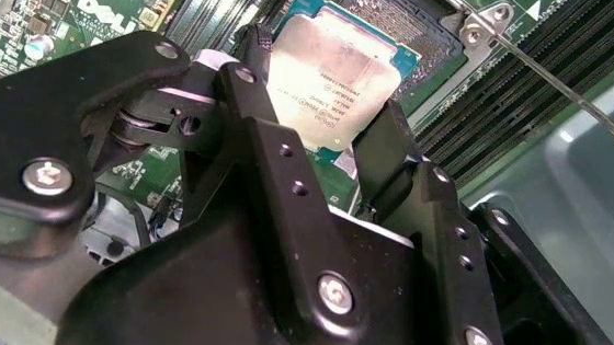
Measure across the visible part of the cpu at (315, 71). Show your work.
Physical span ≈ 4.4 cm
Opposite edges: (271, 45), (378, 109)
Span in pixels = √((378 - 271)² + (109 - 45)²) = 125 px
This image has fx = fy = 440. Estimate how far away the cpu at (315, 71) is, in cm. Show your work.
Distance from the camera = focal length × physical span / span in pixels = 440 × 4.4 / 125 = 15.5 cm
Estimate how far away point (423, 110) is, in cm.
19.7
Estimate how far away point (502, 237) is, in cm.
11.1
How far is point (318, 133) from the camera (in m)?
0.160
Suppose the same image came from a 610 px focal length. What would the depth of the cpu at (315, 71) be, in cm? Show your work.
Distance from the camera = focal length × physical span / span in pixels = 610 × 4.4 / 125 = 21.5 cm
